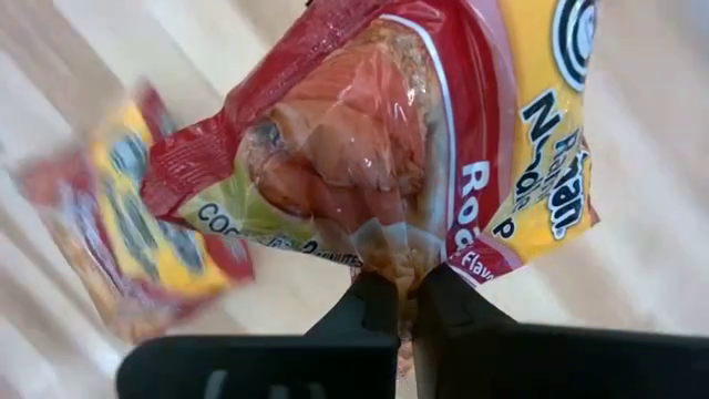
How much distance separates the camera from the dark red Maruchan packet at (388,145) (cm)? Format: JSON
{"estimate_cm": 7.7}

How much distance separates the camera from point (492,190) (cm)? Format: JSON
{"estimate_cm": 9.2}

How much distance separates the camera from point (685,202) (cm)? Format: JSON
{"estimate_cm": 24.4}

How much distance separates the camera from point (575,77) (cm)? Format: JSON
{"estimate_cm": 8.8}

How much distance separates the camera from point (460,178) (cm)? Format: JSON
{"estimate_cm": 8.5}

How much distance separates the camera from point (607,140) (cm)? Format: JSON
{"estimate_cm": 23.9}

